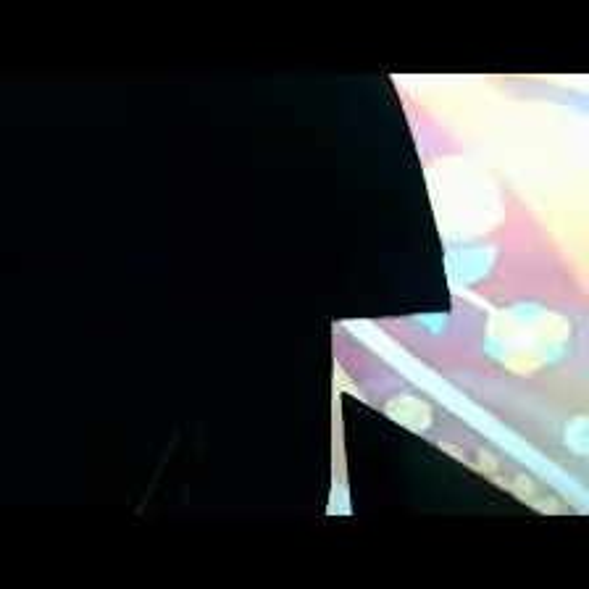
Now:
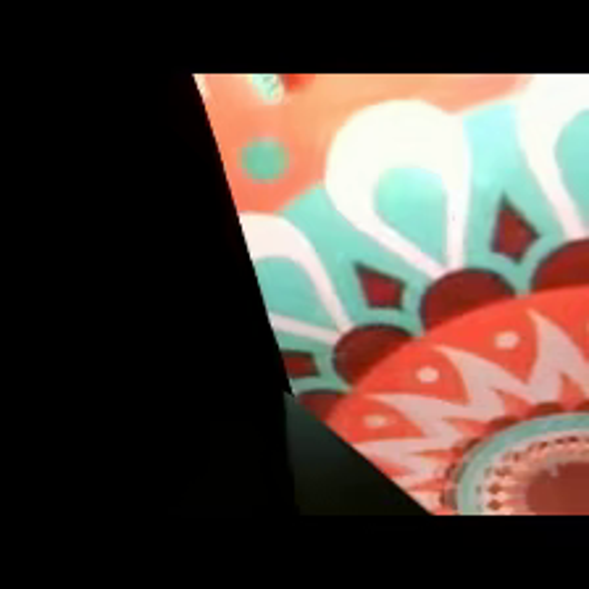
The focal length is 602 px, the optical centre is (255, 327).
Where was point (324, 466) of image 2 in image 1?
on the gripper
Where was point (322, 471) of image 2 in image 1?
on the gripper
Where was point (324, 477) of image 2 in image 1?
on the gripper
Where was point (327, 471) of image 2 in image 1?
on the gripper
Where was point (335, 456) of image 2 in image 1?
on the gripper
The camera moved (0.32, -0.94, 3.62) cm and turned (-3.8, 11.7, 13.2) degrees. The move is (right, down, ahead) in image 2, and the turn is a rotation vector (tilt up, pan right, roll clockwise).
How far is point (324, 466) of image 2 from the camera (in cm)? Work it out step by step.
Same point in image 1: it moves with the camera, so can't triangulate
Estimated depth: about 11.7 cm
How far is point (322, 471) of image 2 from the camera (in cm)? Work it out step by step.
Same point in image 1: it moves with the camera, so can't triangulate
Estimated depth: about 11.5 cm
